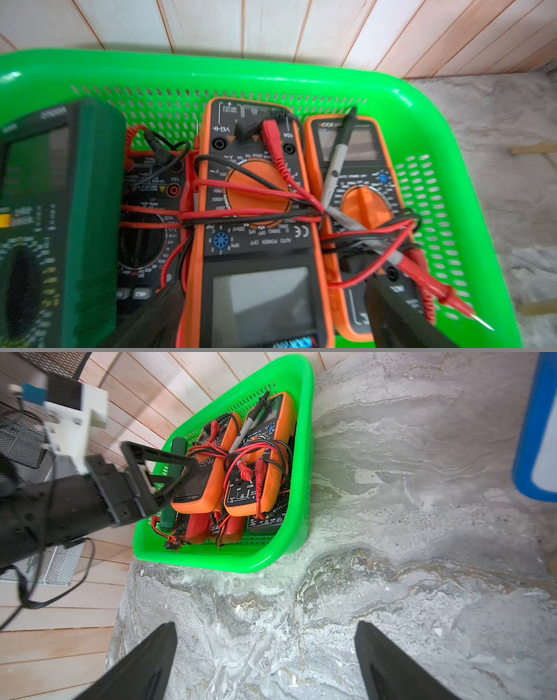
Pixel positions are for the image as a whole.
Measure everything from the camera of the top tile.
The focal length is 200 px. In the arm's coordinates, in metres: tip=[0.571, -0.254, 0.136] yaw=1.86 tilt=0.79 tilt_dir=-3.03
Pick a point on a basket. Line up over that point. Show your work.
Basket: pixel (271, 75)
Where the gripper would land: (268, 281)
Gap right in the image ≈ 0.002 m
Gap up in the image ≈ 0.140 m
Image right, in the arm's axes = (cos(yaw), sin(yaw)) = (cos(1.86), sin(1.86)) = (-0.285, 0.958)
Image up, in the arm's axes = (-sin(yaw), cos(yaw)) = (-0.958, -0.285)
Move = gap right · image right + gap up · image up = 0.002 · (-0.285, 0.958) + 0.140 · (-0.958, -0.285) = (-0.135, -0.038) m
Goal = tip + move = (0.571, -0.254) + (-0.135, -0.038) = (0.436, -0.292) m
Distance to move = √((-0.135)² + (-0.038)²) = 0.140 m
Already lined up (within 0.02 m)? 0.140 ≥ 0.02, so no
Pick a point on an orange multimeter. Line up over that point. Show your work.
Orange multimeter: pixel (261, 201)
Where the gripper would land: (268, 281)
Gap right in the image ≈ -0.005 m
Gap up in the image ≈ 0.044 m
Image right, in the arm's axes = (cos(yaw), sin(yaw)) = (cos(1.86), sin(1.86)) = (-0.285, 0.958)
Image up, in the arm's axes = (-sin(yaw), cos(yaw)) = (-0.958, -0.285)
Move = gap right · image right + gap up · image up = -0.005 · (-0.285, 0.958) + 0.044 · (-0.958, -0.285) = (-0.041, -0.017) m
Goal = tip + move = (0.571, -0.254) + (-0.041, -0.017) = (0.530, -0.271) m
Distance to move = √((-0.041)² + (-0.017)²) = 0.044 m
Already lined up (within 0.02 m)? 0.044 ≥ 0.02, so no
